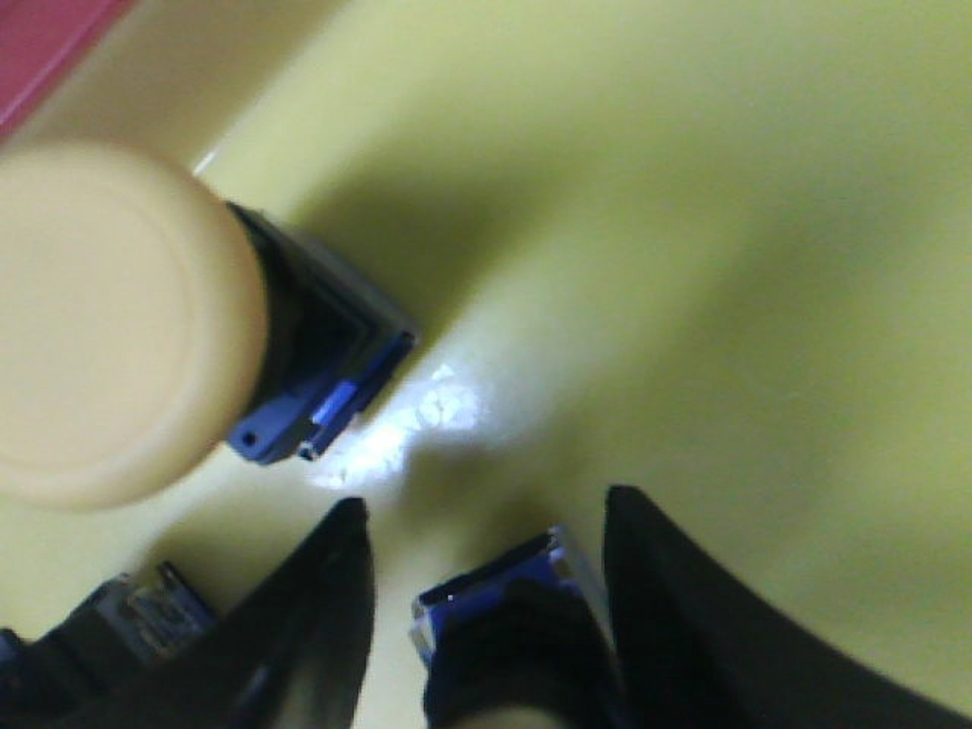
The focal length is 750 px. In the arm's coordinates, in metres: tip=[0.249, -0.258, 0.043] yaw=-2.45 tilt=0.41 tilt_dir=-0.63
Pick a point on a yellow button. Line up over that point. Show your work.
Yellow button: pixel (495, 646)
Going straight down, the gripper lands at: (515, 515)
Gap right in the picture ≈ -0.001 m
Gap up in the picture ≈ -0.012 m
Picture right, in the arm's axes = (cos(yaw), sin(yaw)) = (cos(-2.45), sin(-2.45)) = (-0.770, -0.638)
Picture up, in the arm's axes = (-sin(yaw), cos(yaw)) = (0.638, -0.770)
Move = gap right × picture right + gap up × picture up = -0.001 × (-0.770, -0.638) + (-0.012) × (0.638, -0.770) = (-0.007, 0.010) m
New position = tip + move = (0.249, -0.258) + (-0.007, 0.010) = (0.242, -0.248) m
Length of the move = √((-0.007)² + 0.010²) = 0.012 m
Lined up before moving (within 0.02 m)? 0.012 < 0.02, so yes
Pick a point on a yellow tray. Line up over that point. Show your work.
Yellow tray: pixel (728, 228)
Going straight down, the gripper lands at: (515, 515)
Gap right in the picture ≈ 0.042 m
Gap up in the picture ≈ 0.054 m
Picture right, in the arm's axes = (cos(yaw), sin(yaw)) = (cos(-2.45), sin(-2.45)) = (-0.770, -0.638)
Picture up, in the arm's axes = (-sin(yaw), cos(yaw)) = (0.638, -0.770)
Move = gap right × picture right + gap up × picture up = 0.042 × (-0.770, -0.638) + 0.054 × (0.638, -0.770) = (0.002, -0.068) m
New position = tip + move = (0.249, -0.258) + (0.002, -0.068) = (0.251, -0.326) m
Length of the move = √(0.002² + (-0.068)²) = 0.068 m
Lined up before moving (within 0.02 m)? 0.068 ≥ 0.02, so no
